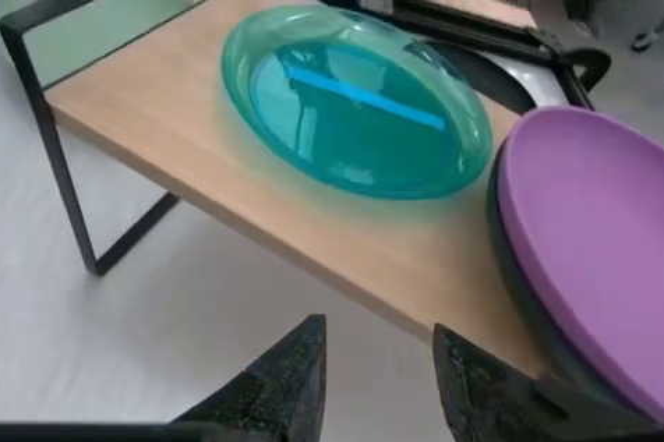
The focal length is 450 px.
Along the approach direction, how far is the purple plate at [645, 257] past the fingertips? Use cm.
12.3 cm
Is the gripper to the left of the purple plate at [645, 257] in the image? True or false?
true
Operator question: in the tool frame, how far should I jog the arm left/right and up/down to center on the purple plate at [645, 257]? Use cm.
right 15.3 cm, then down 2.9 cm
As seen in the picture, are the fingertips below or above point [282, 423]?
above
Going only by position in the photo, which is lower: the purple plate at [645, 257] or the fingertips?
the fingertips
